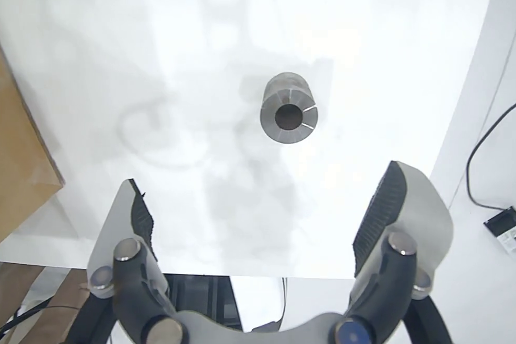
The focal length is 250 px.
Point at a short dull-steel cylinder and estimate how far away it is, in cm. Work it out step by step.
Location: (290, 115)
Opposite edges: (261, 107), (316, 107)
Apparent size = 316 - 261 = 55 px
True size ≈ 3.5 cm
Distance from the camera = focal length · true size / apparent size = 250 · 3.5 / 55 = 15.9 cm
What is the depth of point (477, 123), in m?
0.82
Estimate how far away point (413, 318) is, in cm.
7.7
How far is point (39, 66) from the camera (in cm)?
20.5
